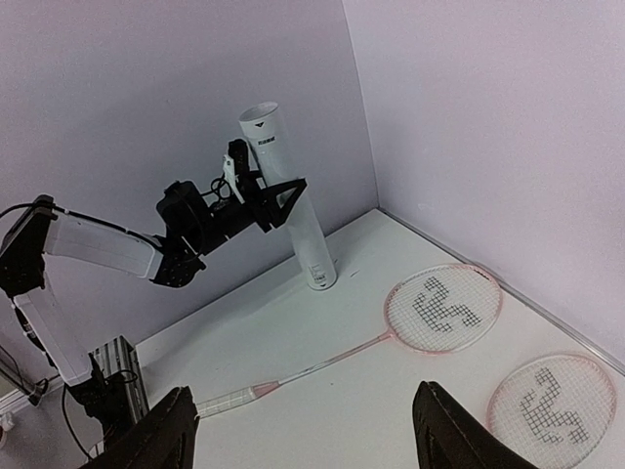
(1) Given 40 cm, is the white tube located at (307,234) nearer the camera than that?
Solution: no
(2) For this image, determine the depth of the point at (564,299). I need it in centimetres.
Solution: The camera sees the point at (564,299) at a depth of 47.7 cm.
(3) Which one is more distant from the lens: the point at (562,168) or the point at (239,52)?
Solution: Out of the point at (562,168) and the point at (239,52), the one further from the camera is the point at (239,52).
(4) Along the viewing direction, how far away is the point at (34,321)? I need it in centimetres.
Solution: In camera coordinates, the point at (34,321) has a depth of 36.7 cm.
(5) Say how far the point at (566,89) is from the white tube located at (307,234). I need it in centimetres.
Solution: The distance separating the point at (566,89) and the white tube located at (307,234) is roughly 49.0 cm.
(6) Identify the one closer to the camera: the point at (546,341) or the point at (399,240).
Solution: Depth-wise, of the point at (546,341) and the point at (399,240), the nearer is the point at (546,341).
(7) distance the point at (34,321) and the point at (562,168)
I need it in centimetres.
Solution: Taking depth into account, the point at (34,321) and the point at (562,168) are 80.6 cm apart.
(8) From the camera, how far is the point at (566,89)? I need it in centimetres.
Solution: Measured from the camera, the point at (566,89) is 32.5 cm away.
